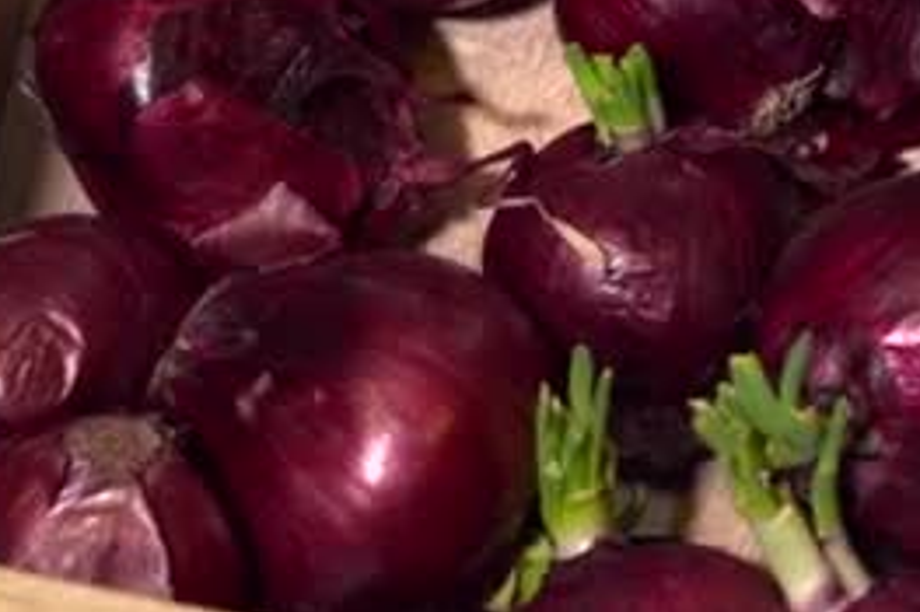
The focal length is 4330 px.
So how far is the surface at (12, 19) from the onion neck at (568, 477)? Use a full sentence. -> In the real scene, the surface at (12, 19) and the onion neck at (568, 477) are separated by 17.6 cm, point to point.
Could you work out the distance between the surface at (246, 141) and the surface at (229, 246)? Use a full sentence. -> The surface at (229, 246) lies at a distance from the surface at (246, 141) of about 2.6 cm.
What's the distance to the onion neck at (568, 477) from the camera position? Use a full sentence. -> The onion neck at (568, 477) is at a depth of 83.6 cm.
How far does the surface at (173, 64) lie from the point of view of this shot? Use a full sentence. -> Seen from the camera, the surface at (173, 64) lies at a depth of 86.4 cm.
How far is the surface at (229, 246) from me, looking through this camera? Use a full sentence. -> The surface at (229, 246) appears at a camera distance of 87.9 cm.
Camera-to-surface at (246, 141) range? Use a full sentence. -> In this image, the depth of the surface at (246, 141) is roughly 86.5 cm.
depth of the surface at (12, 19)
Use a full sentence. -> The camera depth at the surface at (12, 19) is 92.8 cm.
